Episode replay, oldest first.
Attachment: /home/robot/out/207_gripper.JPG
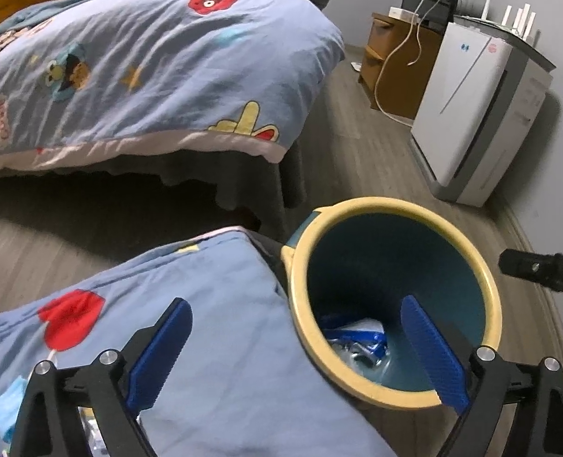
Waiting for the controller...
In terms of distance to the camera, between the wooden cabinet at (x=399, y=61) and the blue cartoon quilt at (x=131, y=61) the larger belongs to the wooden cabinet.
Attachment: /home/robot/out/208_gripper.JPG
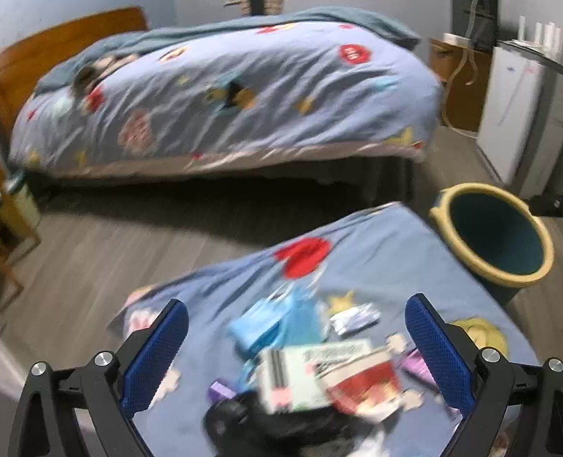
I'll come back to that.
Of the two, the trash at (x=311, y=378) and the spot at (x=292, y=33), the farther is the spot at (x=292, y=33).
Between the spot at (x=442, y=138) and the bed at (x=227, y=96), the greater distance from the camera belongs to the spot at (x=442, y=138).
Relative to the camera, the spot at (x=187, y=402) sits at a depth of 10.5 in.
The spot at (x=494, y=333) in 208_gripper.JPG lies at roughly 10.7 in from the camera.
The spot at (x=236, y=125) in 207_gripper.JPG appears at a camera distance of 10.8 in.
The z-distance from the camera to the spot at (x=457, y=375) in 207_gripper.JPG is 2.3 in.
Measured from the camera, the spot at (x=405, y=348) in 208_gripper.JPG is 11.6 in away.
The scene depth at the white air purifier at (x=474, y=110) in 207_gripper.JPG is 22.3 in.
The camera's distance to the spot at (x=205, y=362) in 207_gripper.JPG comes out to 8.5 in.
